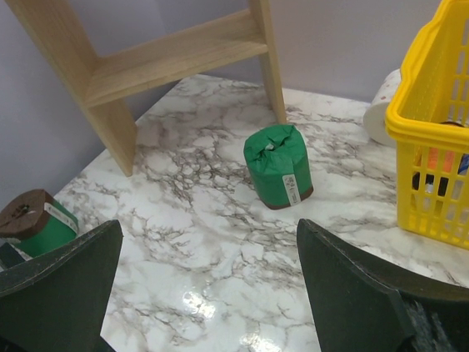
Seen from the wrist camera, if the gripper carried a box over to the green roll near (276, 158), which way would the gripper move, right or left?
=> Right
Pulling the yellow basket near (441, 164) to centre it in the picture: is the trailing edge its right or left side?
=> Right
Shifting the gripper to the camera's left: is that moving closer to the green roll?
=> No
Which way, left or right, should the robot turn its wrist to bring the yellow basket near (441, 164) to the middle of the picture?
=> Right
